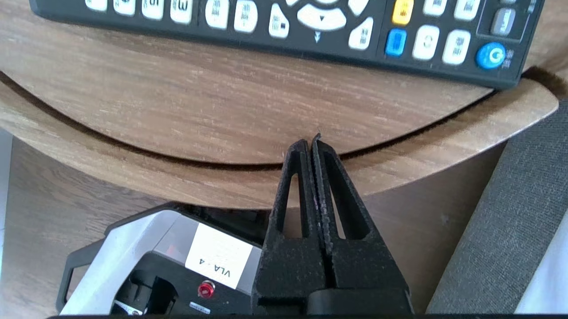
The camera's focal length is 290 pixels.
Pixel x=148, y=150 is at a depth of 15.1 cm.
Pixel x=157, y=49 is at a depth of 13.4 cm.
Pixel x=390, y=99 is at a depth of 13.8 cm.
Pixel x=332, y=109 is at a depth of 13.6 cm.
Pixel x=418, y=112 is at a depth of 13.8 cm.
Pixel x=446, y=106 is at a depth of 13.5 cm.
